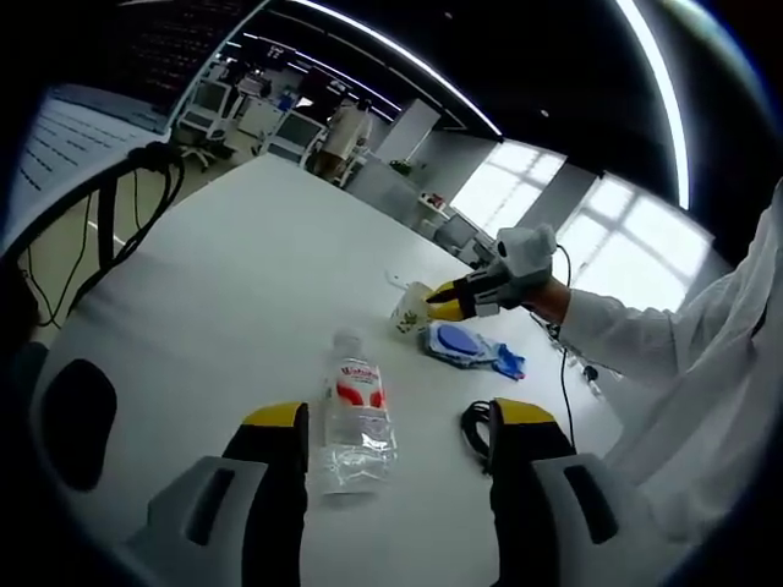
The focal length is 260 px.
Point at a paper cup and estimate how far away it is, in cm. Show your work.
Pixel: (409, 318)
Edges: (397, 303), (428, 321)
Apparent size = √((428 - 397)² + (321 - 303)²) = 36 px
Physical size ≈ 5.5 cm
Distance from the camera = focal length · physical size / apparent size = 260 · 5.5 / 36 = 39.7 cm
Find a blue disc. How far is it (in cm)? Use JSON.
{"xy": [453, 336], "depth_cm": 50.1}
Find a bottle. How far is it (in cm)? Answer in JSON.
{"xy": [360, 446], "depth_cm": 17.6}
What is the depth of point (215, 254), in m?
0.282
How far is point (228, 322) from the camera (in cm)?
22.7
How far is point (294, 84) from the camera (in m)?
3.842
